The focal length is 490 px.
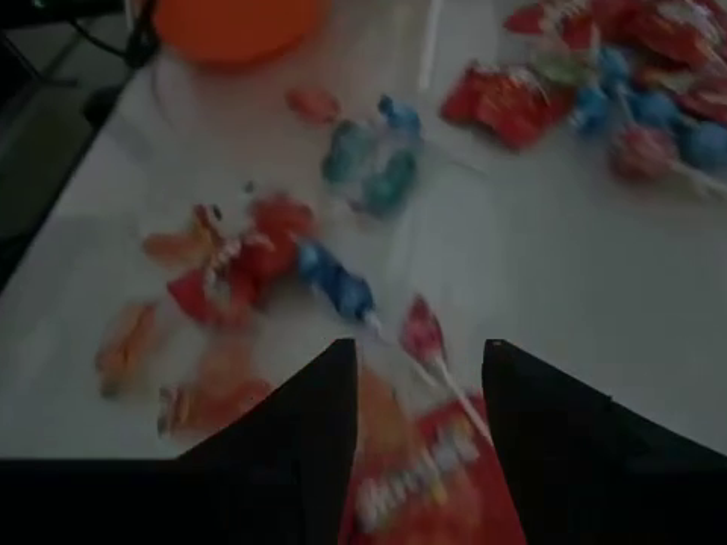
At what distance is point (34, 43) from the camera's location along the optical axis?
225.0cm

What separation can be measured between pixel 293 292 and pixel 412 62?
20.9cm

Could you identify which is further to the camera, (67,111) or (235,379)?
(67,111)

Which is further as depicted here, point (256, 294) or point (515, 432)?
point (256, 294)

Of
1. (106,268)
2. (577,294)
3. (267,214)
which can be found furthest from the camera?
(106,268)

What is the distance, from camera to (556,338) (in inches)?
8.99

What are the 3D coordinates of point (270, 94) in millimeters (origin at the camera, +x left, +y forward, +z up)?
(73, 391, 140)

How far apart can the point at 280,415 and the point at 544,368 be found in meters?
0.05

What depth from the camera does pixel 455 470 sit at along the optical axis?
0.20 metres

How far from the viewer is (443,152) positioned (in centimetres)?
31.2

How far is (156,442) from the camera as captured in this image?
246 millimetres

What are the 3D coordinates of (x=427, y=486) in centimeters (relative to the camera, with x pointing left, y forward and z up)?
(-2.6, 19.7, -8.6)

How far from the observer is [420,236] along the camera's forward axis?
0.916ft

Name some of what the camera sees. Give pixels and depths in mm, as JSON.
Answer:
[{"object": "red packet", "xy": [420, 477], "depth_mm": 201}]

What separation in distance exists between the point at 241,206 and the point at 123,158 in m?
0.13

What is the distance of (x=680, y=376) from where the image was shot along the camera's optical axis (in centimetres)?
20.6

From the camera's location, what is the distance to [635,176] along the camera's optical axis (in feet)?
0.86

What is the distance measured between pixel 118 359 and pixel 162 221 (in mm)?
110
